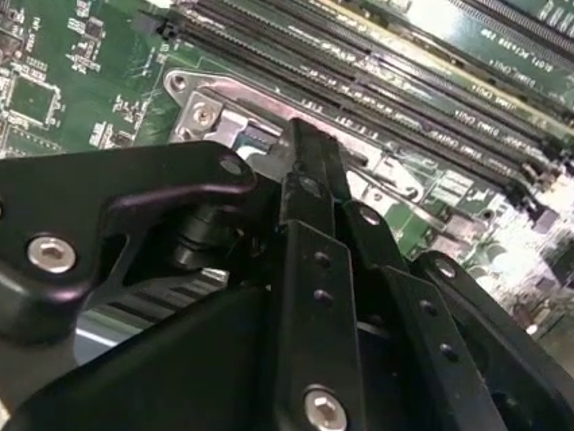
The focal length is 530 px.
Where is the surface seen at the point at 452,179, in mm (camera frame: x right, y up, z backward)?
(62, 14, -202)

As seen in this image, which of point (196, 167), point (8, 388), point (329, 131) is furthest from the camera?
point (329, 131)

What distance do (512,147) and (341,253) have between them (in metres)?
0.12

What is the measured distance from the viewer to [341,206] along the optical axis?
13.3cm

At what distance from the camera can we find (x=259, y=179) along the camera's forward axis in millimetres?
121

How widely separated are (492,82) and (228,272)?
0.393 ft

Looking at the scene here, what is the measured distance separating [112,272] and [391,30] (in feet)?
0.41

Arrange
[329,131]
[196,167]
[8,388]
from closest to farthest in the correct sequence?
[8,388]
[196,167]
[329,131]

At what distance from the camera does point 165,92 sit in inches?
7.32

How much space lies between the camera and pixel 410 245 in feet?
0.71

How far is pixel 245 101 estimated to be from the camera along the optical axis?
0.607ft

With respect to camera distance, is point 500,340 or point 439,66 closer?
point 500,340

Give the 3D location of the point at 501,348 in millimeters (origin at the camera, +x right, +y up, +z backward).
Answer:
(41, -25, -104)

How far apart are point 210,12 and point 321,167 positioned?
2.78 inches

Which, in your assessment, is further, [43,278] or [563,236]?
[563,236]

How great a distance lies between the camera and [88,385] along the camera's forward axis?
0.06 meters

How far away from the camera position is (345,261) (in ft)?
0.32

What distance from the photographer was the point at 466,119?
0.19 metres

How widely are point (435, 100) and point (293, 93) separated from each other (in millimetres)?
50

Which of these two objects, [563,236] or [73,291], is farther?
[563,236]

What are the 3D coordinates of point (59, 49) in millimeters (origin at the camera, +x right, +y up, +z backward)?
(-79, 58, -178)

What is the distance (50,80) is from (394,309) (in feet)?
0.49

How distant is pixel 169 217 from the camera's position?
10.5cm
